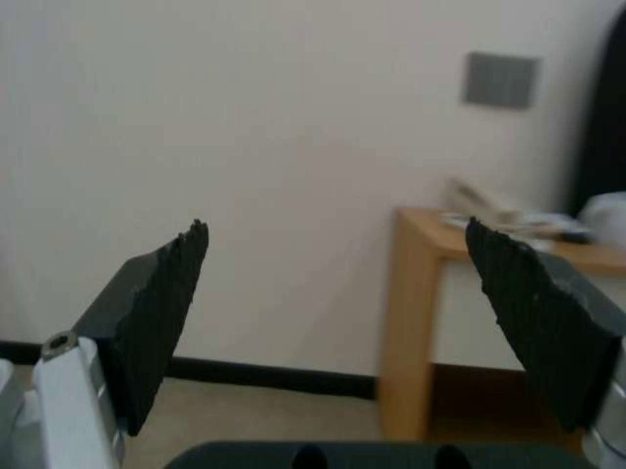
The range from the camera to the spot at pixel (386, 124) is 0.791 metres.
The estimated depth of the spot at pixel (420, 34) from the camera is 0.746 metres.
The camera is separated from the spot at pixel (51, 117) by 0.791 metres.
Looking through the camera, the spot at pixel (233, 151) is about 0.806 metres away.
Measured from the camera, the spot at pixel (593, 185) is 0.730 metres away.
